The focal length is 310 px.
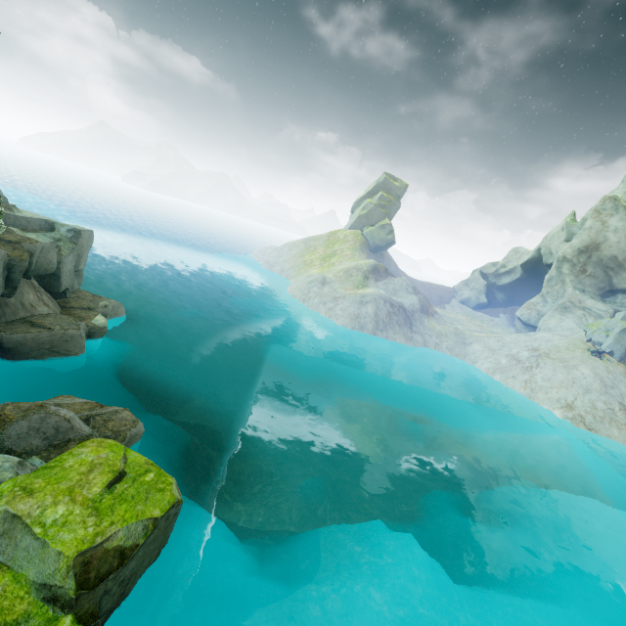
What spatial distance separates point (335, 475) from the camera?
23609 mm

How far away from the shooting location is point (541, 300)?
4972cm

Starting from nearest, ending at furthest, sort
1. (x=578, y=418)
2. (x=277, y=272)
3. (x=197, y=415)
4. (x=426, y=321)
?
1. (x=197, y=415)
2. (x=578, y=418)
3. (x=426, y=321)
4. (x=277, y=272)

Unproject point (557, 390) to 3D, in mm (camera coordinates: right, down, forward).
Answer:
(26193, 8346, 33594)

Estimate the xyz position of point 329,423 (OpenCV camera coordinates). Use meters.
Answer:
(1.53, 10.41, 29.61)

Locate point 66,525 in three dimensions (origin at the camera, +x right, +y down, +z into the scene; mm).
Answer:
(-5255, 4527, 6660)

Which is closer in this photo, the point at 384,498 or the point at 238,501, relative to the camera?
the point at 238,501

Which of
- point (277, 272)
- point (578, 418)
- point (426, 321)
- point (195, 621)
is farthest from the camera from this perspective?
point (277, 272)

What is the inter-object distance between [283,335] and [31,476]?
104 ft

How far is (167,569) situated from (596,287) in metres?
59.3

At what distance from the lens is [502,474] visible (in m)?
26.5

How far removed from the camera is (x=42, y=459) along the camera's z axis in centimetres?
946

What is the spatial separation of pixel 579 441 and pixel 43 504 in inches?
1532

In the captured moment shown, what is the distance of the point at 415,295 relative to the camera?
4897 cm

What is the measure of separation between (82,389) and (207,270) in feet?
157

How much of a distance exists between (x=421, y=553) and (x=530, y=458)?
22.8 meters

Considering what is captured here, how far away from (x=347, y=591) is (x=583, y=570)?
13.1m

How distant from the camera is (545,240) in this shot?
55312 millimetres

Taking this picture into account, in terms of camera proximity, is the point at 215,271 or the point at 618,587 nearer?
the point at 618,587

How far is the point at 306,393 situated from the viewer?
30922 millimetres

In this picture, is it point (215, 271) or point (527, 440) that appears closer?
point (527, 440)

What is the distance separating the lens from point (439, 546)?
16.8 m

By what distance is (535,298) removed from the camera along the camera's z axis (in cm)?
5056
